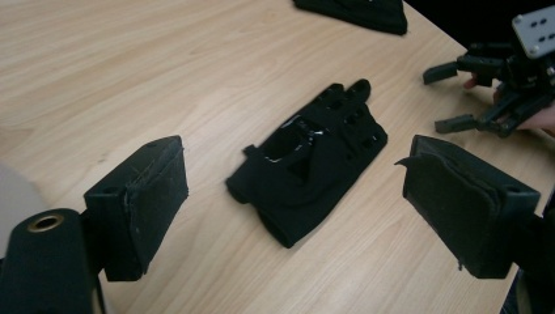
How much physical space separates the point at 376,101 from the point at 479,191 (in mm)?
322

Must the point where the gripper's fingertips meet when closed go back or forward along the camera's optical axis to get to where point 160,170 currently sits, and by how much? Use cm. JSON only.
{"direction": "back", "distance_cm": 3.0}

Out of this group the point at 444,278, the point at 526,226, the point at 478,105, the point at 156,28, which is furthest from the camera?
the point at 478,105

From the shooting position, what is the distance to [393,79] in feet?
1.308

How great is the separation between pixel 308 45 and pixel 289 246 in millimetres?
277

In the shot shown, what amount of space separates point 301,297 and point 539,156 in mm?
393

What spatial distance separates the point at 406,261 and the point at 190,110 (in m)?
0.265

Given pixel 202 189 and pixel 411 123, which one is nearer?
pixel 202 189

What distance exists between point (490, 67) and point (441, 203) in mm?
355

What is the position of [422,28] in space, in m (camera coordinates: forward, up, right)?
(0.480, 0.219, 0.249)

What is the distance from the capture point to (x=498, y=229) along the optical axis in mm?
66

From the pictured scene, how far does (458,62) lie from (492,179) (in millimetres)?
375

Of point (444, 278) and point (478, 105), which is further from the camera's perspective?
point (478, 105)

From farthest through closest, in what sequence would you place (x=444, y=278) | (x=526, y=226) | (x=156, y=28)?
(x=156, y=28) → (x=444, y=278) → (x=526, y=226)

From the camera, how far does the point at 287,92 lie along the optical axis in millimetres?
341

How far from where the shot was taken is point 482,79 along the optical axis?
0.359 meters

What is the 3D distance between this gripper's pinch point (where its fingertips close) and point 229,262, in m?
0.159

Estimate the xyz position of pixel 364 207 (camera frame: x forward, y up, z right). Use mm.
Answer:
(291, -52, 91)

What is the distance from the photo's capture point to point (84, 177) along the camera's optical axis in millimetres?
243

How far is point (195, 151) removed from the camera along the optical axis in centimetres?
27.9

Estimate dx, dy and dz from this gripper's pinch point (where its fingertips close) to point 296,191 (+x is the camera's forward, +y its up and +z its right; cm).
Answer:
(15.6, -2.7, 0.8)

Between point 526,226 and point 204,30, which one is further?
point 204,30

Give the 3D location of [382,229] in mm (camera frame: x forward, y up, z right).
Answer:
(285, -74, 108)

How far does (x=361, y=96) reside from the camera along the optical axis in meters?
0.344

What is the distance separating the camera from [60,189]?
23.4 cm

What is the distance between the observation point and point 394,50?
43.2 cm

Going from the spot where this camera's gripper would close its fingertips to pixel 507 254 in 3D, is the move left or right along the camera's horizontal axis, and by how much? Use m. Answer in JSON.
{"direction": "right", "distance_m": 0.046}
